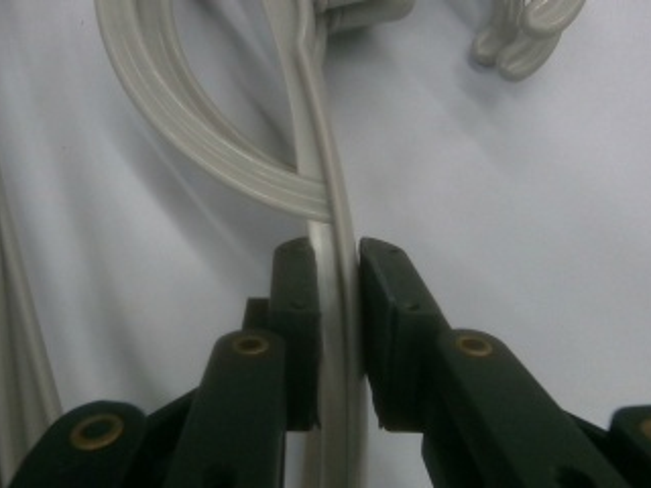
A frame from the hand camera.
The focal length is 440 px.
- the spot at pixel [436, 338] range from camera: 0.073 m.
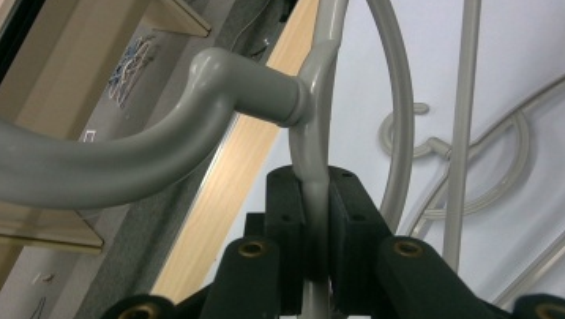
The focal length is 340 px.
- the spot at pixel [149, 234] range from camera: 1.532 m.
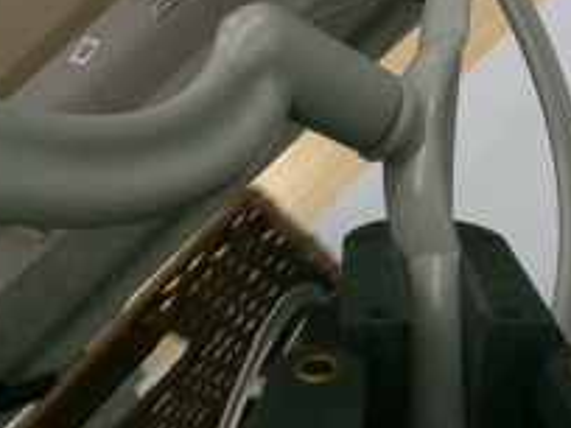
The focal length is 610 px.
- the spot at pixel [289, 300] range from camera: 0.362 m.
